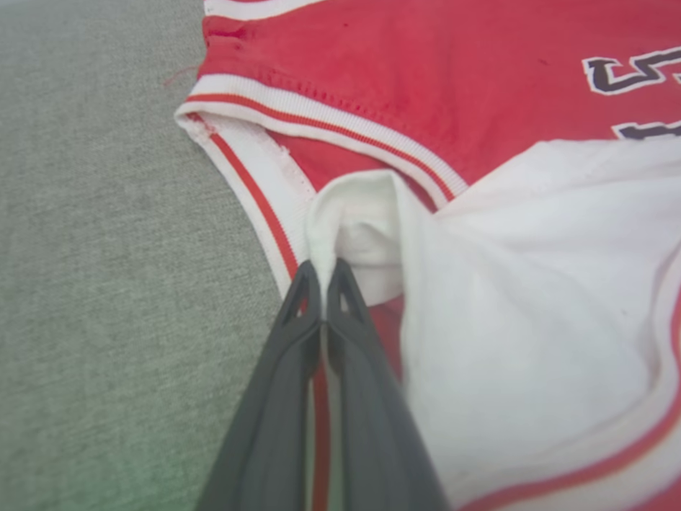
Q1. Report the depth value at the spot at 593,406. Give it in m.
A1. 0.092 m.

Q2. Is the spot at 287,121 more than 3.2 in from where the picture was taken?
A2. Yes.

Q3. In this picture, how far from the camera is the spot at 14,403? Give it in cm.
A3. 9.4 cm.

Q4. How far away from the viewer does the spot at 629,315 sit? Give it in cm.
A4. 10.2 cm.

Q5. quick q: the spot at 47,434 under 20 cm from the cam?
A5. Yes.

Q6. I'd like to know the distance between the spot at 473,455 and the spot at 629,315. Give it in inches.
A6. 2.4 in.

